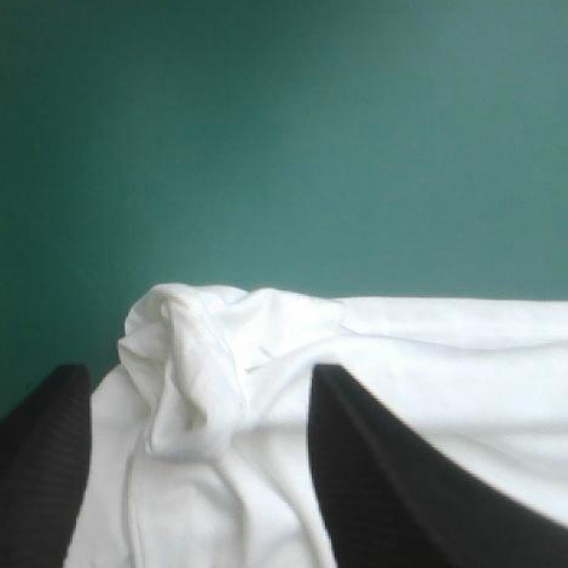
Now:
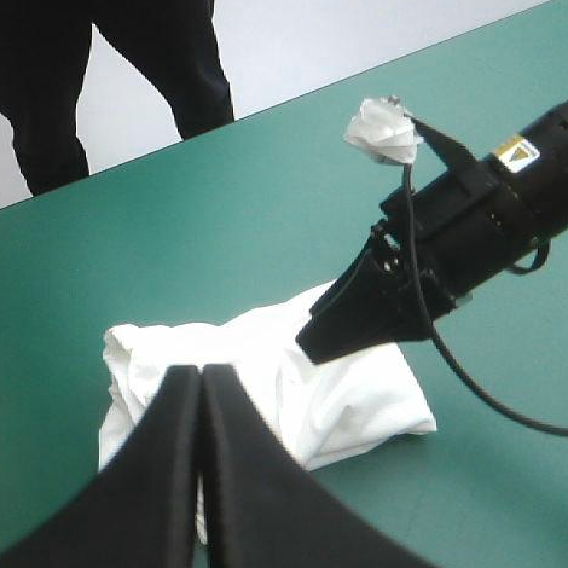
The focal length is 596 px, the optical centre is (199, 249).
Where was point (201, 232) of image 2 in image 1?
[360, 110]
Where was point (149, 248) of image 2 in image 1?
[262, 107]
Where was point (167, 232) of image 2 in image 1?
[300, 90]
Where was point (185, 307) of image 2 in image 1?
[300, 232]
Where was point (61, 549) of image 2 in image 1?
on the gripper
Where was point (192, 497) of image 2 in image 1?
on the gripper
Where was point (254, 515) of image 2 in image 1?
on the gripper
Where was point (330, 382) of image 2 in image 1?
[543, 470]
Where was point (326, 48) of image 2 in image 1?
out of view
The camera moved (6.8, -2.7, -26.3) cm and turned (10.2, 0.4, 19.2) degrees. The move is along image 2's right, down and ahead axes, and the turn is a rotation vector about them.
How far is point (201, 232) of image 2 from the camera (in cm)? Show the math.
Match in image 1: (360, 110)
Lens distortion: small
Corrected for the turn = (360, 110) rotated by (-10.2, -0.4, -19.2) degrees = (315, 174)
Shift in x = 315 − 201 = 114 px
Pixels from centre = 315 − 199 = 116 px
Depth = (focal length × move right − pixels from centre × move ahead) ÷ shift = (596 × 6.8 − 116 × (-26.3)) ÷ 114 = (4052.8 − (-3050.8)) ÷ 114 = 7103.6 ÷ 114 = 62.3 cm
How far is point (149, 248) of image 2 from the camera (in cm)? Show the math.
Match in image 1: (262, 107)
Lens distortion: small
Corrected for the turn = (262, 107) rotated by (-10.2, -0.4, -19.2) degrees = (225, 202)
Shift in x = 225 − 149 = 76 px
Pixels from centre = 225 − 199 = 26 px
Depth = (focal length × move right − pixels from centre × move ahead) ÷ shift = (596 × 6.8 − 26 × (-26.3)) ÷ 76 = (4052.8 − (-683.8)) ÷ 76 = 4736.6 ÷ 76 = 62.3 cm
